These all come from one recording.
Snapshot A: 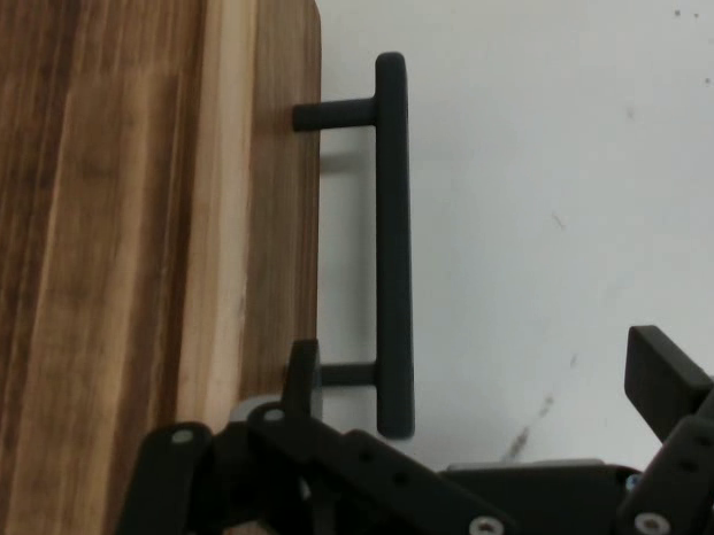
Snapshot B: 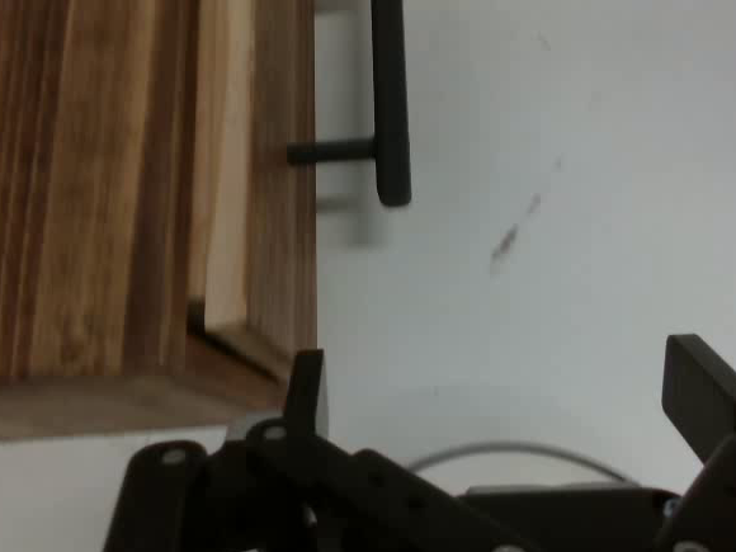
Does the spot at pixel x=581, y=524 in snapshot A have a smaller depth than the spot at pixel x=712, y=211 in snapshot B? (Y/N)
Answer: Y
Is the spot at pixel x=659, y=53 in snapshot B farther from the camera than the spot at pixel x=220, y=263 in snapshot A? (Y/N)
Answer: Y
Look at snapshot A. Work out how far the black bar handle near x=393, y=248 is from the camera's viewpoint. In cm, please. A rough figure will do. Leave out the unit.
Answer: 30
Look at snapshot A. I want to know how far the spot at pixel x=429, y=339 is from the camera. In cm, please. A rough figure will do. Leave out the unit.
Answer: 33
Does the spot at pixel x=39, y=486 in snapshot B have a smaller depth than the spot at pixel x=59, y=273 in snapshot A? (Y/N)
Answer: N
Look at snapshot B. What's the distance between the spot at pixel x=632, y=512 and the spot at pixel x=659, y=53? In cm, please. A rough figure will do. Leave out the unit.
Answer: 33
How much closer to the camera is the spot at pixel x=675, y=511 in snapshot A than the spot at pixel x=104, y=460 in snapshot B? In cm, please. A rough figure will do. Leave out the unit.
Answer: 27
